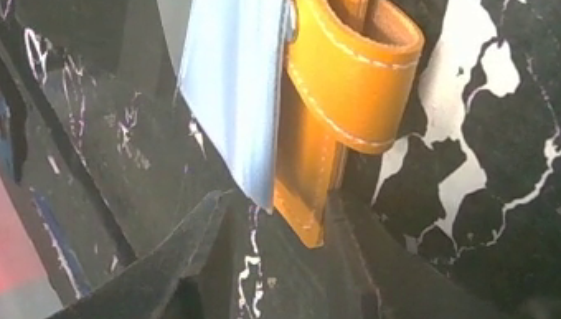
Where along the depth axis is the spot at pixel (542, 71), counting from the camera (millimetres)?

101 mm

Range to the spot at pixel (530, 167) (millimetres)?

109 mm

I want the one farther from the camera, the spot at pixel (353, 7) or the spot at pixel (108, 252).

the spot at pixel (108, 252)

